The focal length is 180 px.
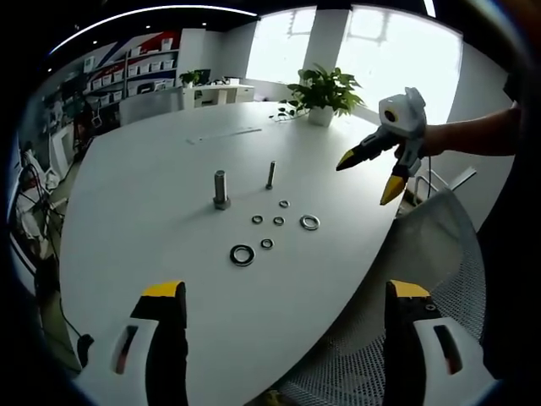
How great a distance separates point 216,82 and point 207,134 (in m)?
3.621

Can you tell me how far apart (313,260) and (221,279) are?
135 mm

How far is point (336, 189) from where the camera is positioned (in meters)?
0.420

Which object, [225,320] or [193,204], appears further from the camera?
[193,204]

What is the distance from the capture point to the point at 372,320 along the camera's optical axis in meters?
0.183

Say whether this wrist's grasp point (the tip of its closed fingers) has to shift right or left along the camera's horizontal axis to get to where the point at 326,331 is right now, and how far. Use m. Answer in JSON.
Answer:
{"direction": "right", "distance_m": 0.052}

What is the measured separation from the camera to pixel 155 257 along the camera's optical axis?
0.203 metres

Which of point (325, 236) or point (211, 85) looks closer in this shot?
point (325, 236)

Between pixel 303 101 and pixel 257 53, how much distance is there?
366.9 cm

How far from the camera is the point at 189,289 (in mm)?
185

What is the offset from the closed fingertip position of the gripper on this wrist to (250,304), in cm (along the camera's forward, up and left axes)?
(7.4, -6.0, 4.0)

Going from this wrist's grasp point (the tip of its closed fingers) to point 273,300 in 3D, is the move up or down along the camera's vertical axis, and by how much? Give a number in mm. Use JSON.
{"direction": "down", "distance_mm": 58}

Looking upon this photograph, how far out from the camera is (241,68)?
3.365 m

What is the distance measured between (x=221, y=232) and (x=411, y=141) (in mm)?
338

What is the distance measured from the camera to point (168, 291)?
7.5 centimetres

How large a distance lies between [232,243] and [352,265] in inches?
7.44

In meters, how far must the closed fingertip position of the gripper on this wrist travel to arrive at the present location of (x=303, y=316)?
0.108

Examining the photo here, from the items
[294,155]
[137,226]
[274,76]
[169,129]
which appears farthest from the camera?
[274,76]

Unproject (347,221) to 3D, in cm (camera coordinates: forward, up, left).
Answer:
(33.6, -2.9, -13.1)

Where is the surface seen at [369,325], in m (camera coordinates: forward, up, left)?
(0.177, -0.158, -0.118)

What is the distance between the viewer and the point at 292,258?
253mm

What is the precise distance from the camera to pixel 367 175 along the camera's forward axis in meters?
0.525

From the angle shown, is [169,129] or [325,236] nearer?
[325,236]

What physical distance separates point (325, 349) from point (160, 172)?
47.0 cm

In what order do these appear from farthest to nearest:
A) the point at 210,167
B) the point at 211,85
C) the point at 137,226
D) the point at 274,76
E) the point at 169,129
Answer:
the point at 274,76 → the point at 211,85 → the point at 169,129 → the point at 210,167 → the point at 137,226

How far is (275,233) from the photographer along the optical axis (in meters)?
0.284

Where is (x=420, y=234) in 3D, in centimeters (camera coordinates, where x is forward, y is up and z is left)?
(26.3, -5.4, -26.8)
